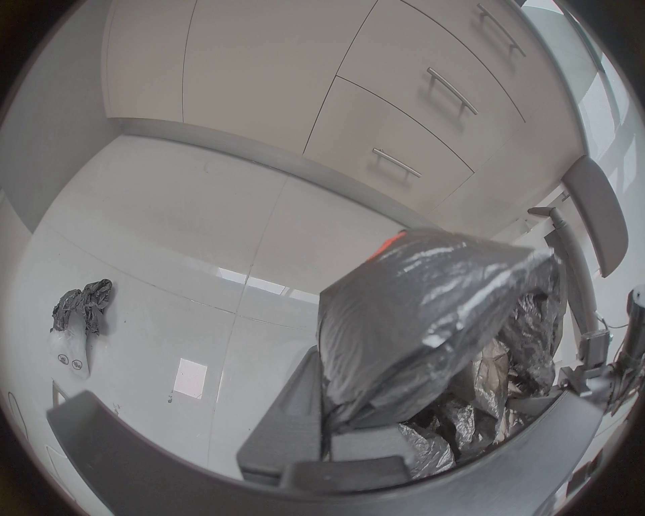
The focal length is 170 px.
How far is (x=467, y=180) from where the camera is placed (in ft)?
1.313

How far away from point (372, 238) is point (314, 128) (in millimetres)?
362

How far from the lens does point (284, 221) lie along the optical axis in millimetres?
440

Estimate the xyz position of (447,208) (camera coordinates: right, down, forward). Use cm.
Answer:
(43.0, -17.1, 50.5)

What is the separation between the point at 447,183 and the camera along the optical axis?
42.7cm

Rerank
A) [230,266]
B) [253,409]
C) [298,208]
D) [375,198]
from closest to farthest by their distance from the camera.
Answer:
[253,409] → [230,266] → [298,208] → [375,198]

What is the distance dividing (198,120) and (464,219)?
3.033 ft

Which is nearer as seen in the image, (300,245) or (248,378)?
(248,378)

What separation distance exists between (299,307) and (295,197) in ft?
1.060

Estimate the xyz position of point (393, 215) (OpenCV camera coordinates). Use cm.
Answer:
(27.0, -16.6, 62.5)

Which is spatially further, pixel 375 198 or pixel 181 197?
pixel 375 198

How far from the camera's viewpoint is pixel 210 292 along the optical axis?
0.296 m

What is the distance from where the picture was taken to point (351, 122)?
1.120 feet

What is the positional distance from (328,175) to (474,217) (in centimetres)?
55.3

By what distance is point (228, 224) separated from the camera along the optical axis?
0.373 m

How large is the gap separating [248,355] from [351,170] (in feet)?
1.667

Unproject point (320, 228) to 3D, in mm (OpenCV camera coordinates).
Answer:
(-6, -82, 479)

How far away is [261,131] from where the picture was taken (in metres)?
0.373

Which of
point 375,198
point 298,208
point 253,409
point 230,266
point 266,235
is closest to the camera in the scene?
point 253,409

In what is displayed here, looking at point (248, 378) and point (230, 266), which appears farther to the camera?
point (230, 266)

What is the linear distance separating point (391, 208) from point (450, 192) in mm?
210

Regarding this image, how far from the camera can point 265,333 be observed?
30.3 cm

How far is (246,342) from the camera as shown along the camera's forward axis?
0.282 metres
